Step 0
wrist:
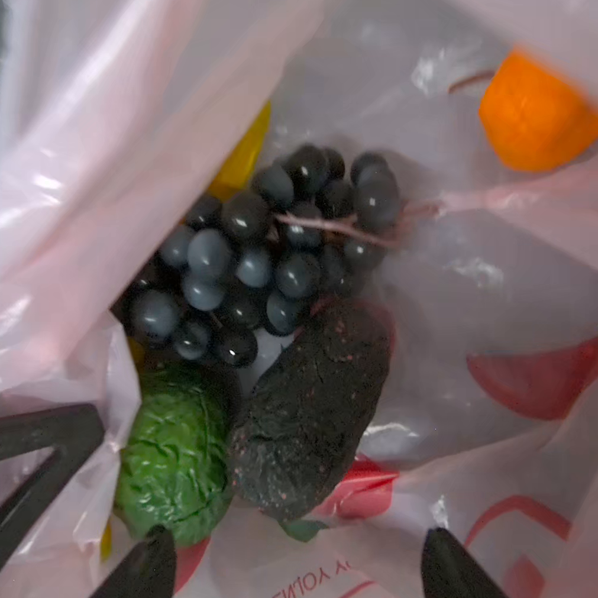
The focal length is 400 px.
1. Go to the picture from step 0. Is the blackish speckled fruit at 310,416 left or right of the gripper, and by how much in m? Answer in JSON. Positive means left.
{"left_m": -0.006}
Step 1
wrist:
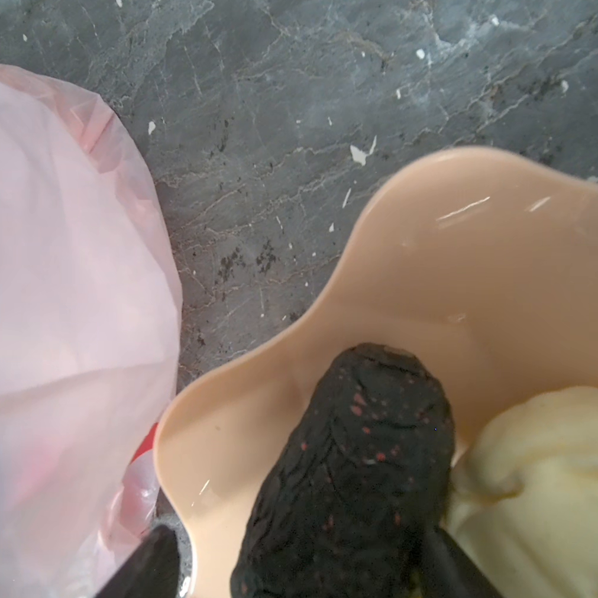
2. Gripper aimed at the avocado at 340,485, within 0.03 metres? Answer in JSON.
{"value": true}
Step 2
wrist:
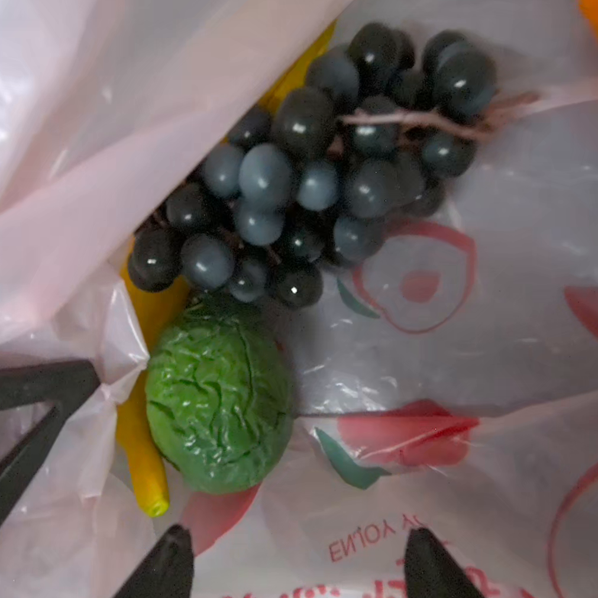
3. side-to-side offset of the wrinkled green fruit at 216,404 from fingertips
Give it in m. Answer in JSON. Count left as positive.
{"left_m": 0.029}
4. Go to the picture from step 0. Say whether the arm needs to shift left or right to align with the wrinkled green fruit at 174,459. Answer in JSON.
{"value": "left"}
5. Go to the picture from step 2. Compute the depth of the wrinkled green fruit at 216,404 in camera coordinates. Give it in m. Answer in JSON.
{"value_m": 0.144}
